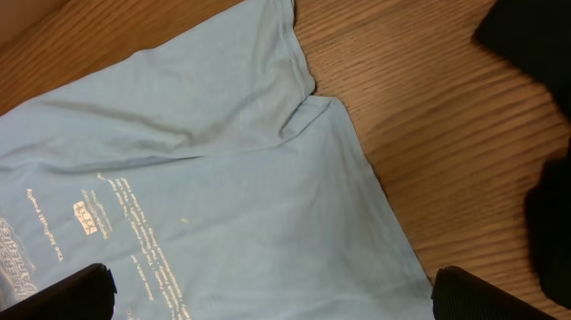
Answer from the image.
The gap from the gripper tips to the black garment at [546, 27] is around 29.5 centimetres.
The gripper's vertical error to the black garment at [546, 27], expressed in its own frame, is 5.5 centimetres up.
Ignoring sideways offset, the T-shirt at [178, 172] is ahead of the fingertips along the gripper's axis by 25.2 centimetres.
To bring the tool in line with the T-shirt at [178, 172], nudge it left.
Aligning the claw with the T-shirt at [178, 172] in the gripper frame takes 10.2 centimetres left and 9.3 centimetres down.
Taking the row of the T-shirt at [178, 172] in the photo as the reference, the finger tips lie below it.
